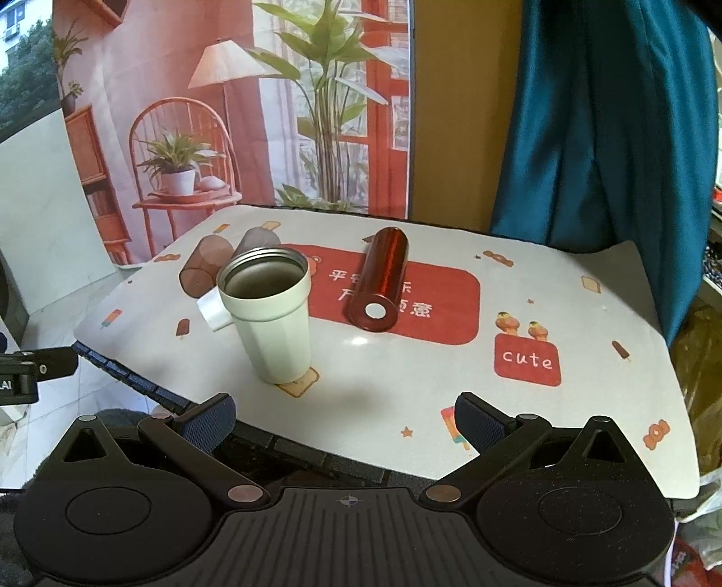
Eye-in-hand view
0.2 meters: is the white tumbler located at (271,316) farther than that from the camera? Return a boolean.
True
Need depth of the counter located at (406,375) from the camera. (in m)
About 0.382 meters from the camera.
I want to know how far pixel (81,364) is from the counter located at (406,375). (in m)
The distance is about 1.352 meters.
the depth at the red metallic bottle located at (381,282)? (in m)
It's about 0.428 meters away.
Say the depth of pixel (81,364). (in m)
It's about 1.064 meters away.
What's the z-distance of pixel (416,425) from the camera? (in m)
Approximately 0.332 meters.
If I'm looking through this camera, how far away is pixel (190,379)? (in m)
The depth is 0.384 meters.
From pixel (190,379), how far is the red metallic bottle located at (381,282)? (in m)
About 0.272 meters apart.
